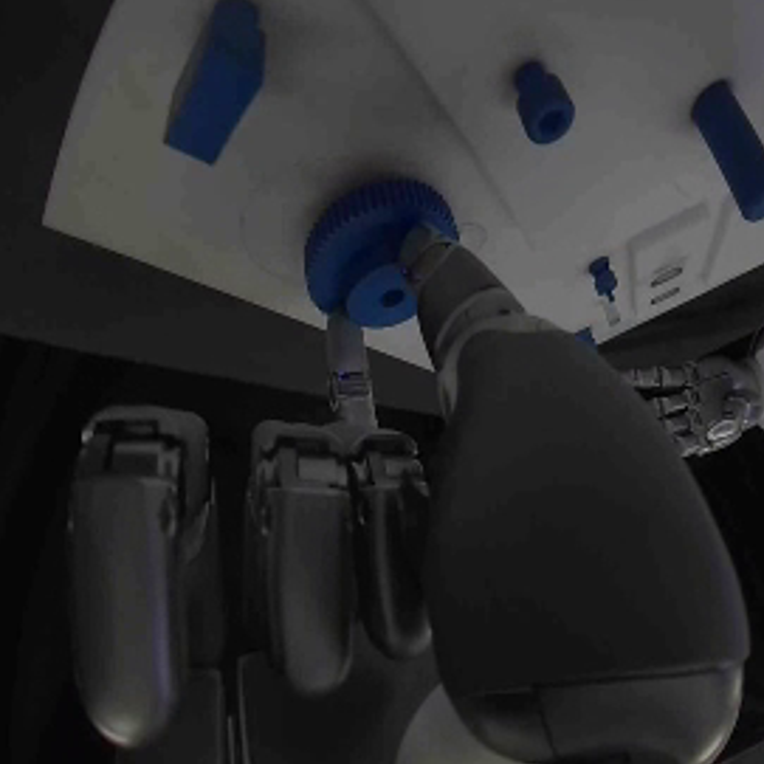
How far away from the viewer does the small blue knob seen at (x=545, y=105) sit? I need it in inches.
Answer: 3 in.
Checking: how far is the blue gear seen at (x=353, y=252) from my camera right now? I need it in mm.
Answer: 133 mm.
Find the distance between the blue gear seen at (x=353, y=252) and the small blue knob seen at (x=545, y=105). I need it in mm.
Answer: 78 mm.
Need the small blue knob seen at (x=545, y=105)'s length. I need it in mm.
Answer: 19 mm.
